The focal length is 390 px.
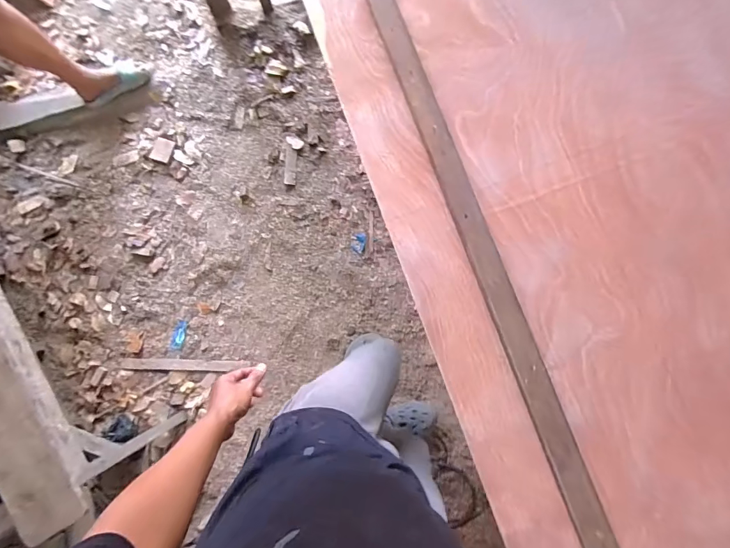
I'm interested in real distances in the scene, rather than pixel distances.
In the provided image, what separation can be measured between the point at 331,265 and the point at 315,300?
143 mm

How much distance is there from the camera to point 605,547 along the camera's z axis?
63.1cm

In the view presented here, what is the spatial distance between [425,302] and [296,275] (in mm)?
837

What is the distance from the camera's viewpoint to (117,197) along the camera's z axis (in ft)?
5.06

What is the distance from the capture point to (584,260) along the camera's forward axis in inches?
27.94

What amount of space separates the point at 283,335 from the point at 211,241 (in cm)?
47.1

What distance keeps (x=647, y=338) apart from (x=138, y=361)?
1603 mm

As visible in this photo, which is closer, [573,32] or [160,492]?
[160,492]

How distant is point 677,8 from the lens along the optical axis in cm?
76.2

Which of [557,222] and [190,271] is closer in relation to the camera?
[557,222]

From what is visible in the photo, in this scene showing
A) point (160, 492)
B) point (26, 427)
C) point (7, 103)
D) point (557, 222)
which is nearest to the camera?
point (160, 492)

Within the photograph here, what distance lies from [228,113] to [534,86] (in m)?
1.18

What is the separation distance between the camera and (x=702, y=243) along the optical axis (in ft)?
2.32

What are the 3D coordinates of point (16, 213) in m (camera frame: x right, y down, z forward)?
(-1.411, -0.247, 1.536)

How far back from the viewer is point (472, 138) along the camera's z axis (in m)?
0.73

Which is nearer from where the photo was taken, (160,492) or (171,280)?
(160,492)

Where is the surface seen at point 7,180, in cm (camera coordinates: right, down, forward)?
(-144.1, -38.0, 152.6)

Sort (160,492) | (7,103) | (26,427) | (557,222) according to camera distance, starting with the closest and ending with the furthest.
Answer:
(160,492) < (557,222) < (26,427) < (7,103)

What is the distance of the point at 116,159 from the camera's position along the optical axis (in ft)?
5.11

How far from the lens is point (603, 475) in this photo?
2.156ft

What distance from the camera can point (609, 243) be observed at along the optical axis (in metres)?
0.71

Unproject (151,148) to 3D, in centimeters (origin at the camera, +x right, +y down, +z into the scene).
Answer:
(-86.2, -50.9, 153.3)

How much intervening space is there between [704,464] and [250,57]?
5.681 feet
